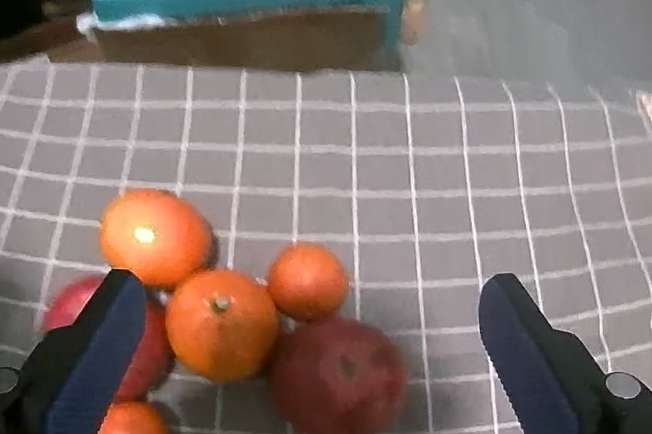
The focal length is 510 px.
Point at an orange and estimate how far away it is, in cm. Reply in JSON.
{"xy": [224, 327], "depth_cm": 24.4}
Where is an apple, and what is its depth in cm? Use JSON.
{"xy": [334, 376], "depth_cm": 22.4}
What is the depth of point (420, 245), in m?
0.326
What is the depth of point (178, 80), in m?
0.372
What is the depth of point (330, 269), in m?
0.279
